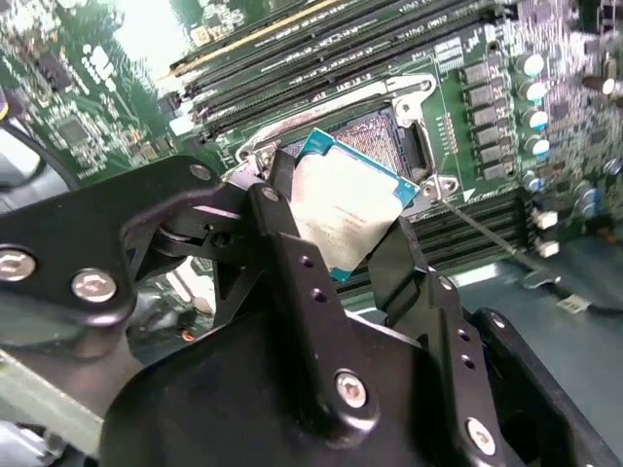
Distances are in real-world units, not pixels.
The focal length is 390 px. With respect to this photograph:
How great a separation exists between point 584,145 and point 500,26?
3.07 inches

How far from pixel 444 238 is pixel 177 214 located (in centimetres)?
16.9

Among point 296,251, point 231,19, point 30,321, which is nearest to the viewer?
point 30,321

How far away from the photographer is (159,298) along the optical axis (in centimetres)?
27.2

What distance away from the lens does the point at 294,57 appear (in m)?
0.170

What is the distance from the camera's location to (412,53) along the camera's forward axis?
0.171 metres

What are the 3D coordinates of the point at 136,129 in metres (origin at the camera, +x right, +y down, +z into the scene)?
(-0.086, -0.051, 0.191)

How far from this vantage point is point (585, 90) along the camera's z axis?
0.590 feet

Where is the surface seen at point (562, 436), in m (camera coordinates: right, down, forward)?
(0.054, 0.044, 0.081)

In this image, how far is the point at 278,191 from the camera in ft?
0.380

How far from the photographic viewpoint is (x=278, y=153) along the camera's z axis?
139mm

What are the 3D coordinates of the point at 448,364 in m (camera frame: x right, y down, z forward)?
(0.029, 0.028, 0.080)

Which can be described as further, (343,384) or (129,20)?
(129,20)

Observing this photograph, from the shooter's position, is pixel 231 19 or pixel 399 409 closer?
pixel 399 409

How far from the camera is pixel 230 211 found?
0.104 meters

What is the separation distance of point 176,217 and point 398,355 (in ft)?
0.205

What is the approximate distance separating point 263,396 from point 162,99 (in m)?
0.146

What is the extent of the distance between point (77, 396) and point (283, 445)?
0.101 feet

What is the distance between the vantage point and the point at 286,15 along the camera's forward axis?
0.532 ft

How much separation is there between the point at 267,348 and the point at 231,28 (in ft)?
0.487

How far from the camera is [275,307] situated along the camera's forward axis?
78 millimetres

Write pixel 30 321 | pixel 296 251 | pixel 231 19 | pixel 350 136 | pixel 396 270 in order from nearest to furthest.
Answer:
pixel 30 321
pixel 296 251
pixel 396 270
pixel 231 19
pixel 350 136

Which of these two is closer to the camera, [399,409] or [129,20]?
[399,409]
